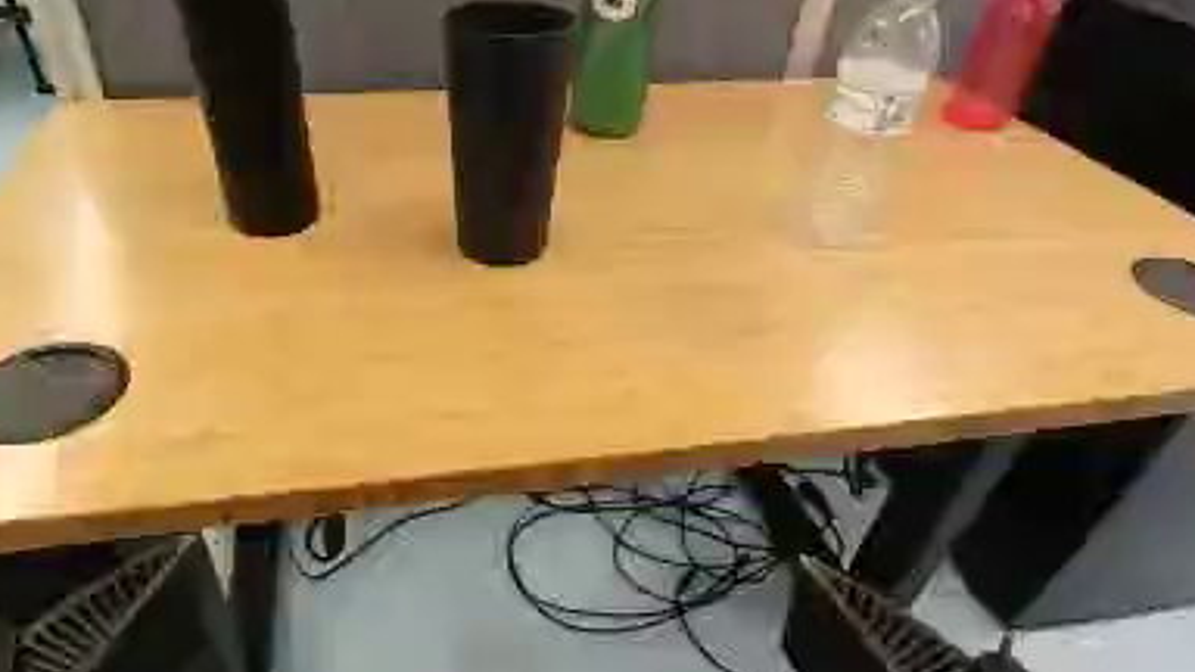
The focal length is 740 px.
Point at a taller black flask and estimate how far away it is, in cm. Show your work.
Position in the image: (241, 60)
Endpoints: (191, 48), (292, 28)
Span in the image = √((292 − 191)² + (48 − 28)²) = 103 px
Real span ≈ 6.9 cm
Depth = focal length × real span / span in the image = 740 × 6.9 / 103 = 49.6 cm
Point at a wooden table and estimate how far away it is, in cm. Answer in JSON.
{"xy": [406, 374], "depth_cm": 46.9}
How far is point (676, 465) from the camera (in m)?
0.43
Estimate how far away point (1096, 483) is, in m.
0.94
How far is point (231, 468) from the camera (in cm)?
40.4
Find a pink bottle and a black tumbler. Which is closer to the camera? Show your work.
Pink bottle: pixel (1009, 38), depth ≈ 74.5 cm
Black tumbler: pixel (502, 138), depth ≈ 49.9 cm
Comparison: 49.9 < 74.5
Answer: black tumbler
